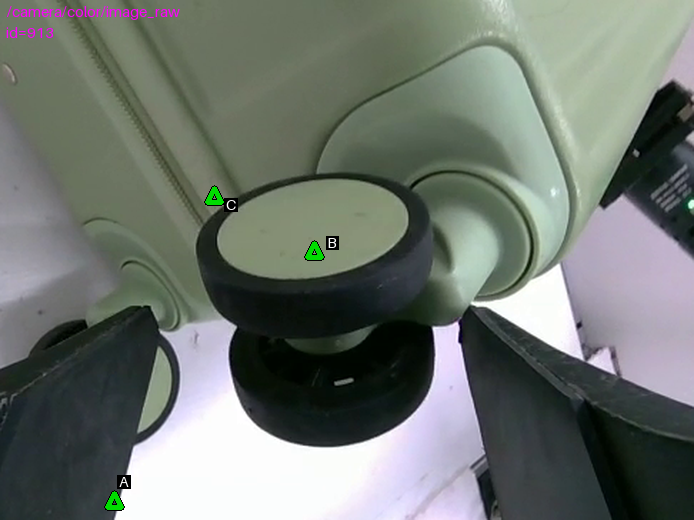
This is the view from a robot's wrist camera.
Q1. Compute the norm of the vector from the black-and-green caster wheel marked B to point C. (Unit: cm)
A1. 10.4 cm.

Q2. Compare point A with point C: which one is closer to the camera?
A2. Point A.

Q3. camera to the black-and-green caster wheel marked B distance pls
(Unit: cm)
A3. 12.4 cm.

